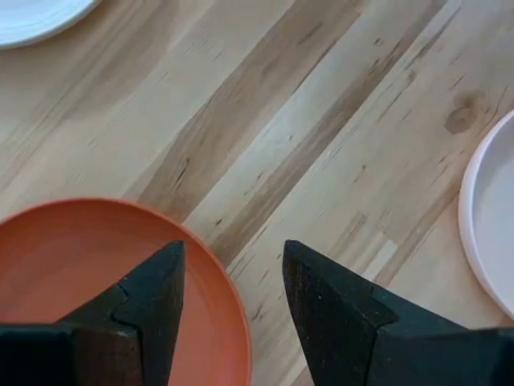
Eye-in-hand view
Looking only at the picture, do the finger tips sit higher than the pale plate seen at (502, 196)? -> No.
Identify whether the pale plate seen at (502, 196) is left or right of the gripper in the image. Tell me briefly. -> Right, that's it.
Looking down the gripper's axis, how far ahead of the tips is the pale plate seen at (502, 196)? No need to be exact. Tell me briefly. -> 6 inches forward.
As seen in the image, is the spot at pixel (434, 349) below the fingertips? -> Yes.
